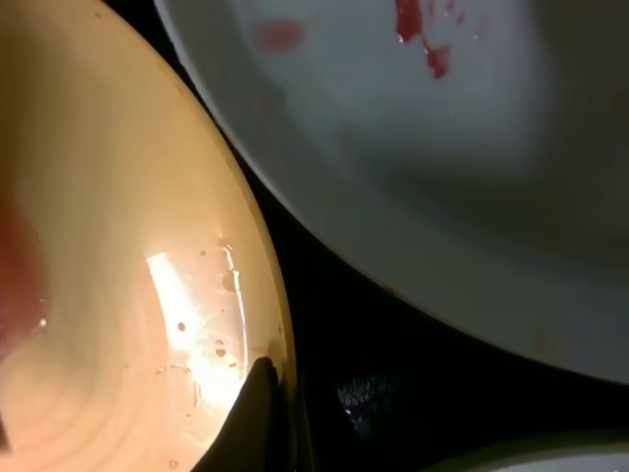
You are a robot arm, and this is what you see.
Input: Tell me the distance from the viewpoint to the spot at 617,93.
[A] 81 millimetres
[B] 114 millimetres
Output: [A]
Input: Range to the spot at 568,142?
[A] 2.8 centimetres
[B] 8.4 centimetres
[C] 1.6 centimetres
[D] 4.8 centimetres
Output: [B]
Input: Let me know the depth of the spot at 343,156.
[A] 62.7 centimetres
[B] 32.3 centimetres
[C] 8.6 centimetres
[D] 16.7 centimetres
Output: [C]
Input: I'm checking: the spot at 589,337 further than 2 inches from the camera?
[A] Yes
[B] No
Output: [A]
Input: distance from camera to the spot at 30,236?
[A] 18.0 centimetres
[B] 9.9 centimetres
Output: [B]
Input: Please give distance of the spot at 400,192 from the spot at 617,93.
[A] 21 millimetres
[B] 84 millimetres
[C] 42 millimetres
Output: [C]
